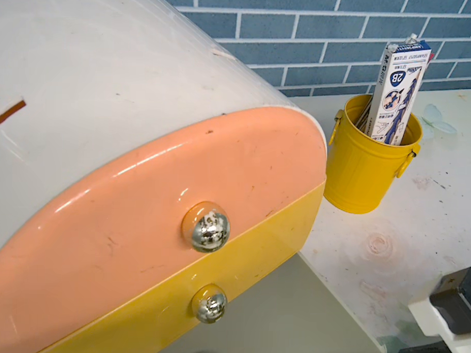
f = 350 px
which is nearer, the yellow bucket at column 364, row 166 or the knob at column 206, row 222 the knob
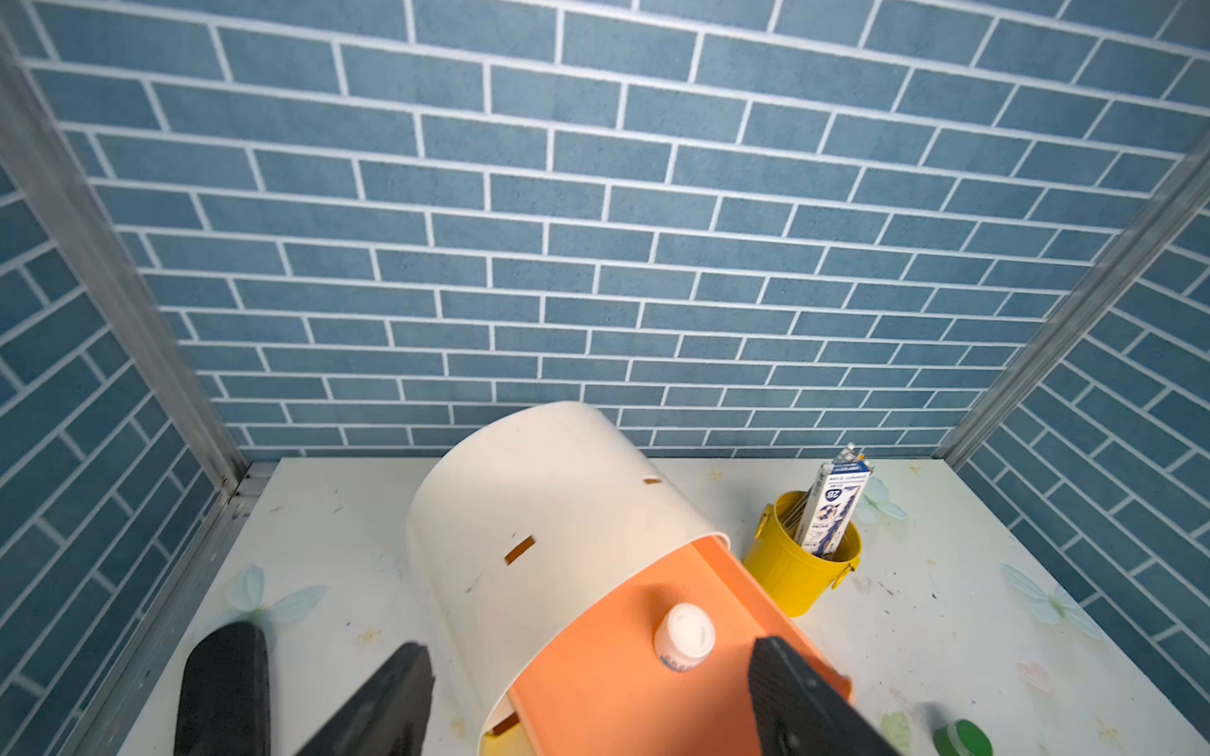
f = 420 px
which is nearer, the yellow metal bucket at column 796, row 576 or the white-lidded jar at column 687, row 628 the white-lidded jar
